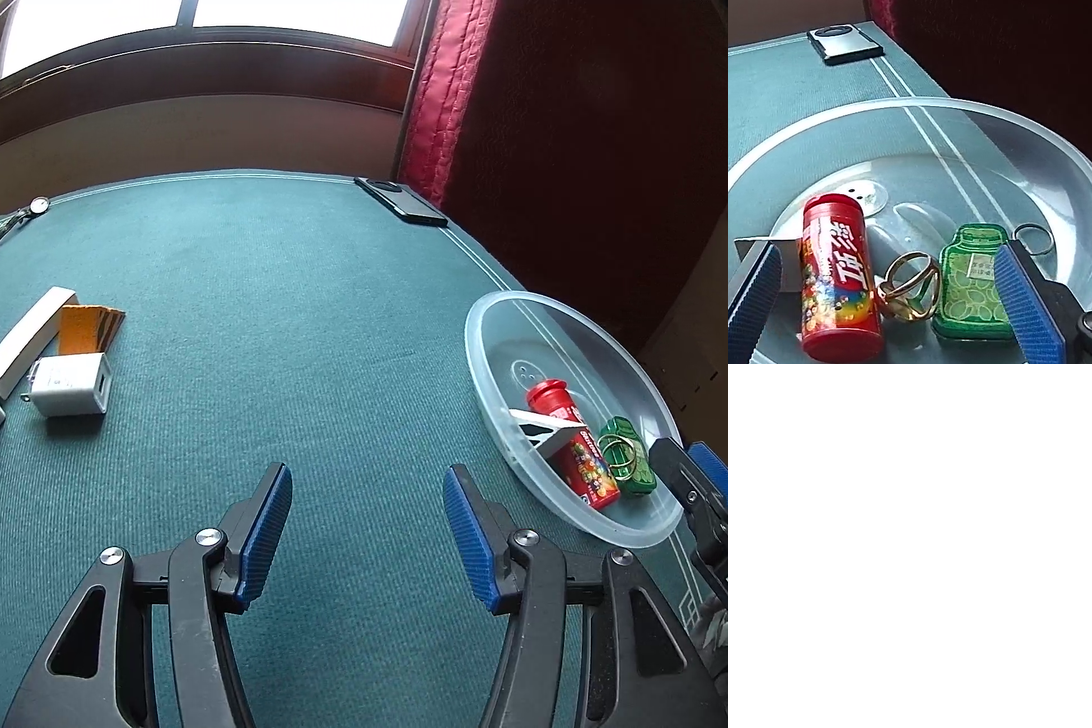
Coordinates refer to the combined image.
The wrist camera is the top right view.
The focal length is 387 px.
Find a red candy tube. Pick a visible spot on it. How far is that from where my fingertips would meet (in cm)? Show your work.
Where the fingertips would meet: pixel (892, 250), depth ≈ 12.9 cm
Red candy tube: pixel (839, 282), depth ≈ 16.0 cm
Forward = object depth − fingertip depth = 16.0 − 12.9 = 3.1 cm
Right of the fingertips ≈ -2.3 cm
Down from the fingertips ≈ 2.3 cm
Straight-line distance = √(forward² + right² + down²) = √(3.1² + (-2.3)² + 2.3²) = 4.5 cm
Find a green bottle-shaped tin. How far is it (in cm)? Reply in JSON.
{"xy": [972, 285], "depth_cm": 16.3}
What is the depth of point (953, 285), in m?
0.164
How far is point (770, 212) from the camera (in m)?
0.238
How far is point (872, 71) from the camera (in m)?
0.440
